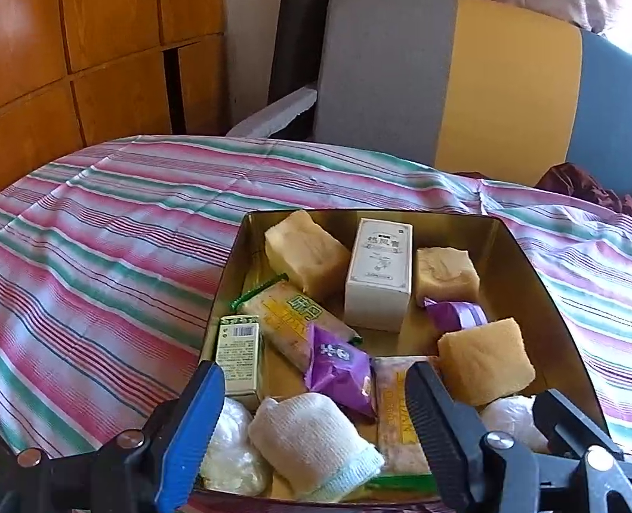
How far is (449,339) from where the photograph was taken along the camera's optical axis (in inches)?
9.20

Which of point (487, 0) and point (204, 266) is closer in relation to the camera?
point (204, 266)

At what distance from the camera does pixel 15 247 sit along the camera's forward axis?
1.316ft

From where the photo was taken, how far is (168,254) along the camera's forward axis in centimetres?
39.4

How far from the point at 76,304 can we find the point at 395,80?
0.939 metres

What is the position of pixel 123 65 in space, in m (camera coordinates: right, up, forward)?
(-0.553, 0.558, 0.851)

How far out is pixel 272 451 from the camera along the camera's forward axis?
18.7 cm

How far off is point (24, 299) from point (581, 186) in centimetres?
96.6

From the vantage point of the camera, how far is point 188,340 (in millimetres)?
301

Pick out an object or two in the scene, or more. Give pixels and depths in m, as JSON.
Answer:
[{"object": "chair", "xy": [502, 79], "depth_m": 0.812}, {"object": "striped tablecloth", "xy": [82, 240], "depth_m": 0.413}, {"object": "gold tin", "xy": [518, 290], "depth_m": 0.316}, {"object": "white carton", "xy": [377, 278], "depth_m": 0.287}, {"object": "purple wrapper", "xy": [340, 368], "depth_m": 0.227}, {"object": "yellow snack pack", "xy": [290, 324], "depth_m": 0.286}]

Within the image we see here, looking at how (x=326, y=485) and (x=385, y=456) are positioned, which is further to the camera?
(x=385, y=456)

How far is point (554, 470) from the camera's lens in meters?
0.062

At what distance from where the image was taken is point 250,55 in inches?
50.72

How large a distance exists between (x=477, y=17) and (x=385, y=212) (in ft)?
2.709

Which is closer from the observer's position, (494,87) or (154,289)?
(154,289)

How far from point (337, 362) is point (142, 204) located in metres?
0.389

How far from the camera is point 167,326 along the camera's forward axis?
0.311 metres

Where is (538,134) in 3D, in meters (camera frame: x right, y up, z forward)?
(0.609, 0.340, 0.835)
